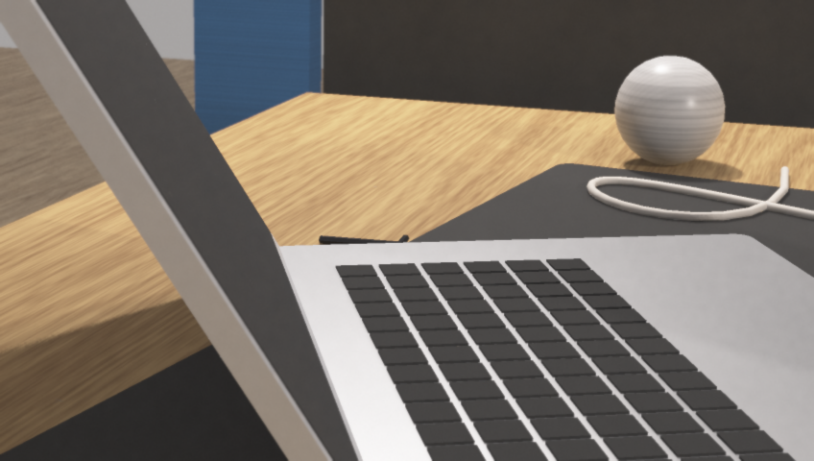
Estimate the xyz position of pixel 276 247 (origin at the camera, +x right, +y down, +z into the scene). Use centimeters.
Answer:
(-5.8, 0.7, 70.2)

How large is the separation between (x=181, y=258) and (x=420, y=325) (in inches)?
10.00

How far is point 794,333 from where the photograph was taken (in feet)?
2.014

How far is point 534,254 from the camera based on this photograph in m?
0.718

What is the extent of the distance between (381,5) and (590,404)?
29.90 inches

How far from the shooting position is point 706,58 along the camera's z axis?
1185 millimetres

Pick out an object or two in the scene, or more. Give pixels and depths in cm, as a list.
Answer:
- hex key (338,240): 77.3 cm

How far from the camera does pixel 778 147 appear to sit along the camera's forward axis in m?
1.038

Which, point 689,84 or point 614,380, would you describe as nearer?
point 614,380

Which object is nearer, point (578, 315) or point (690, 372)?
point (690, 372)

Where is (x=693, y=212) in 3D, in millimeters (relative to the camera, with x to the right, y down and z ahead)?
(151, -9, 835)

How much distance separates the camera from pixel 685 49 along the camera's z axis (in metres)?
1.188

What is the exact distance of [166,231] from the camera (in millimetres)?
363

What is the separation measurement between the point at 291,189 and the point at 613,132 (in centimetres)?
28.3

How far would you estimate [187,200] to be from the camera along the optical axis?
420mm

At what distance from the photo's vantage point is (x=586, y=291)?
25.99 inches

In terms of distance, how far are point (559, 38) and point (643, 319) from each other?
24.29 inches

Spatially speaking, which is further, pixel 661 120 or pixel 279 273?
pixel 661 120
